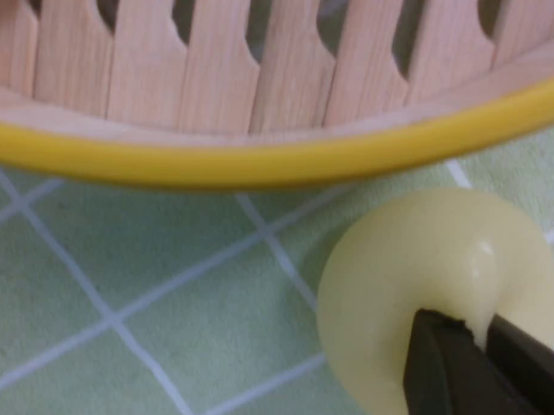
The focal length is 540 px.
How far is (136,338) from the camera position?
0.14 meters

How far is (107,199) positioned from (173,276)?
2.6cm

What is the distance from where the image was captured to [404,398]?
11.8cm

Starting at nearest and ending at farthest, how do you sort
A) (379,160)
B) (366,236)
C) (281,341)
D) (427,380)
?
(379,160) < (427,380) < (366,236) < (281,341)

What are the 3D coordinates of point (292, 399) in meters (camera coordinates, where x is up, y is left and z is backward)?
(-0.053, -0.004, -0.150)

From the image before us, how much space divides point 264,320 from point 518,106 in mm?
94

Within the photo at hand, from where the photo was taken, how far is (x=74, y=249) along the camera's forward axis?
0.14m

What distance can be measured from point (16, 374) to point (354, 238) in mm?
100

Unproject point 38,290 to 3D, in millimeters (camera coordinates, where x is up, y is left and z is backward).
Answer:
(-22, 63, -140)

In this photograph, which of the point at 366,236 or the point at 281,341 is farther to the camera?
the point at 281,341

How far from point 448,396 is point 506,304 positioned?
0.125 ft

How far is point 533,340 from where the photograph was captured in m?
0.10

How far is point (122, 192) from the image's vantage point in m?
0.13

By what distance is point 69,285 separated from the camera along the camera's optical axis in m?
0.14

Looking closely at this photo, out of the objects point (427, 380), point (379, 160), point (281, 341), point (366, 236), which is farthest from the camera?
point (281, 341)

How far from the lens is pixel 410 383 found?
0.370ft

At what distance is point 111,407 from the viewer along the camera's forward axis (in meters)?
0.15

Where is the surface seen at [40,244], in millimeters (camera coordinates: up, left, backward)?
(-10, 61, -137)

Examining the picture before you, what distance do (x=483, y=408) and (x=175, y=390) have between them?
0.293ft

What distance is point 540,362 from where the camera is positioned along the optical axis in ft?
0.31

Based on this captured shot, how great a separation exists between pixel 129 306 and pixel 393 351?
2.69 inches

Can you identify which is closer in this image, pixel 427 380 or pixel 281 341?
pixel 427 380

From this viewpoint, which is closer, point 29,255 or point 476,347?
point 476,347
